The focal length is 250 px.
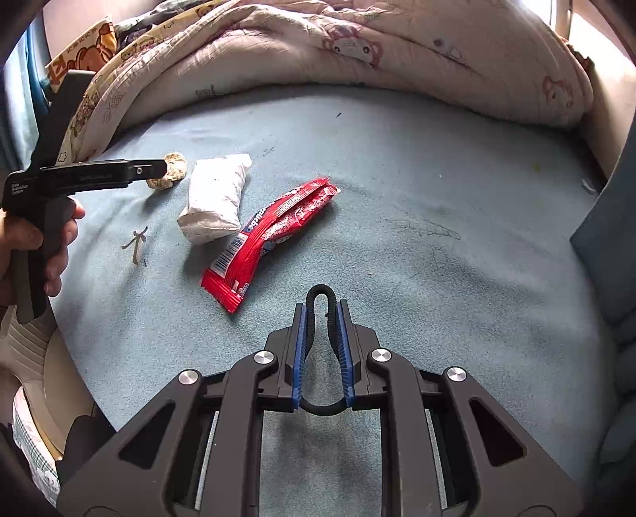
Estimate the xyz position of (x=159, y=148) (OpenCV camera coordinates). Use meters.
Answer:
(-0.249, -0.163, 0.300)

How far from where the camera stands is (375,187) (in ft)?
0.655

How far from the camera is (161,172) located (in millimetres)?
201

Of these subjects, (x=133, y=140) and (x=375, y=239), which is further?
(x=133, y=140)

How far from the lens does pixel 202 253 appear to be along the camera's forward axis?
176mm

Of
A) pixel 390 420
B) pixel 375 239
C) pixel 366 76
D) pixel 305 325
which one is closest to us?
pixel 390 420

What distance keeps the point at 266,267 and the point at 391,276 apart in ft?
0.272

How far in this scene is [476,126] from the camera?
26.3cm

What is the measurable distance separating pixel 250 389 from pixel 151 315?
0.456 feet

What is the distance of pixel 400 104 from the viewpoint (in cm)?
30.1

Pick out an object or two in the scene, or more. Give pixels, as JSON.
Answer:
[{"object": "black hair tie", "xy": [320, 302]}]

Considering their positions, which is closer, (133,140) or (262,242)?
(262,242)

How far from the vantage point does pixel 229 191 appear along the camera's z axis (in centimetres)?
16.7

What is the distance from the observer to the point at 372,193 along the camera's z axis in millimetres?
196

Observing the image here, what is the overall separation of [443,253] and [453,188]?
78mm

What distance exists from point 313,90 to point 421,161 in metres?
0.252

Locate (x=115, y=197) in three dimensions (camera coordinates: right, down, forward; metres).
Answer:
(-0.279, -0.075, 0.243)

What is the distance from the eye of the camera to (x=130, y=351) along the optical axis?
0.433ft
